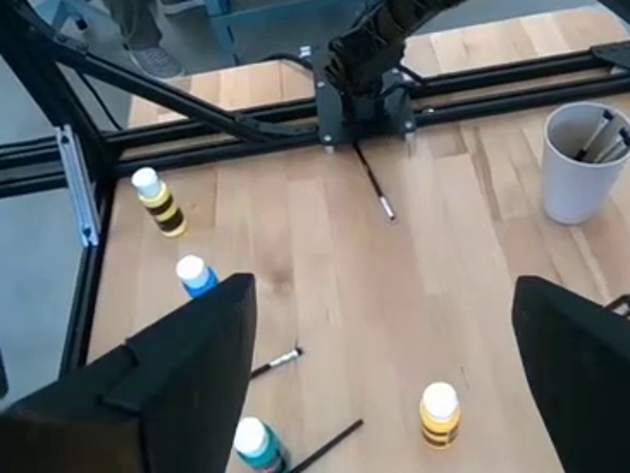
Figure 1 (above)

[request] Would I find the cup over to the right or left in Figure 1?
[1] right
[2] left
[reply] 1
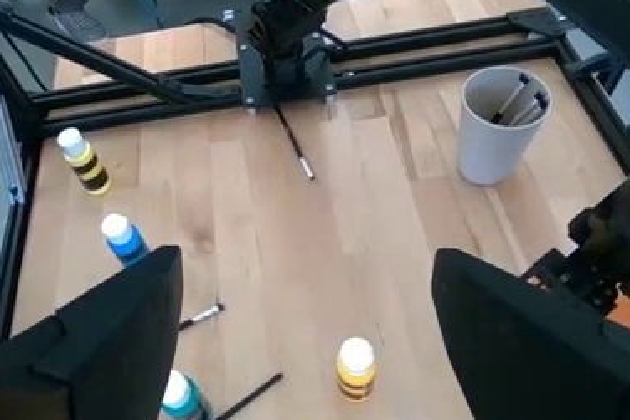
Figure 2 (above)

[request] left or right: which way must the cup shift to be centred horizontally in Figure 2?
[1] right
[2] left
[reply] 2
